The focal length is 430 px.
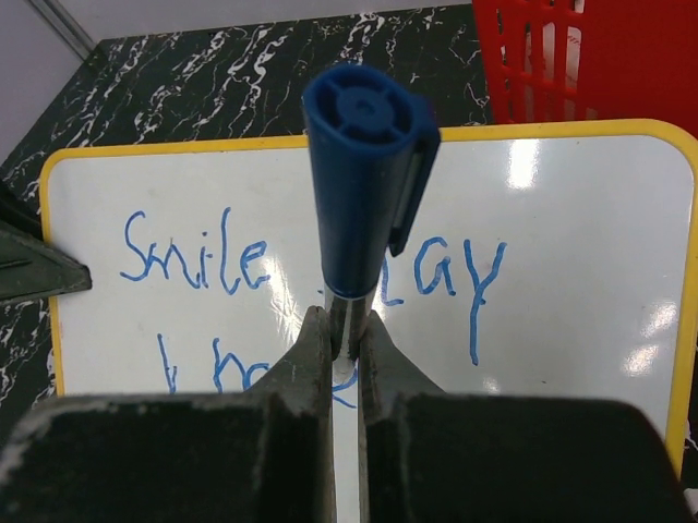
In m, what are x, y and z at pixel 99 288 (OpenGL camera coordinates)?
(-0.156, -0.014, -0.261)

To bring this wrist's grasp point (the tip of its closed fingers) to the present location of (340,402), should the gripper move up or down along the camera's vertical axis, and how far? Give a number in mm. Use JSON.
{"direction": "down", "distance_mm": 47}

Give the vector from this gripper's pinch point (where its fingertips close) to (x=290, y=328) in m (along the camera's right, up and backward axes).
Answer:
(-0.030, -0.012, -0.068)

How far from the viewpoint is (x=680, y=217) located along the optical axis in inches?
6.20

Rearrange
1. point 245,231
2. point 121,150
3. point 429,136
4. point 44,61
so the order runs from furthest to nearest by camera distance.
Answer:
point 44,61 → point 121,150 → point 245,231 → point 429,136

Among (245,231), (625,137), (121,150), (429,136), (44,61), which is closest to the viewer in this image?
(429,136)

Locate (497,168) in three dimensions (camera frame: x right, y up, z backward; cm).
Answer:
(6.0, 4.1, -17.8)

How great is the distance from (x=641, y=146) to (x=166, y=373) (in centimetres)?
26.2

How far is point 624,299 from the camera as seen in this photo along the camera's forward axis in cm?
16.4

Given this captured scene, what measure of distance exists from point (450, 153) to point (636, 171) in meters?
0.071

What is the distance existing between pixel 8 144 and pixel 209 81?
1.141 feet

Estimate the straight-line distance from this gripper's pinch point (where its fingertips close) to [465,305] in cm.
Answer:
5.9

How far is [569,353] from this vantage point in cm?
16.9

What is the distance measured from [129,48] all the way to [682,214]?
0.808 metres

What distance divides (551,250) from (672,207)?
0.045 meters

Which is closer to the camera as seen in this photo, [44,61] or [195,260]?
[195,260]

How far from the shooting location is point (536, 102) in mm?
285

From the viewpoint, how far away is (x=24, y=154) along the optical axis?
2.050 ft

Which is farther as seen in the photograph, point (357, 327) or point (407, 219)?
point (357, 327)

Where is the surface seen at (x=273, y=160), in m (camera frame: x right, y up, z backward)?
(-0.040, 0.053, -0.215)

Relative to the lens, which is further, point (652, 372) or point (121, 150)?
point (121, 150)

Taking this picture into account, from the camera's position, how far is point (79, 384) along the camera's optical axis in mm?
270

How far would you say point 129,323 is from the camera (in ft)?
0.841

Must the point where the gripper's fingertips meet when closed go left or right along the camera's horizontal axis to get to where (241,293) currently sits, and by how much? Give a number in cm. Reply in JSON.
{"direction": "left", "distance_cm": 5.8}

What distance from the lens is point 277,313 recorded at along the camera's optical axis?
219mm

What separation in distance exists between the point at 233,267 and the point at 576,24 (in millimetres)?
220

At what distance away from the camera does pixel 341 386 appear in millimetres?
204
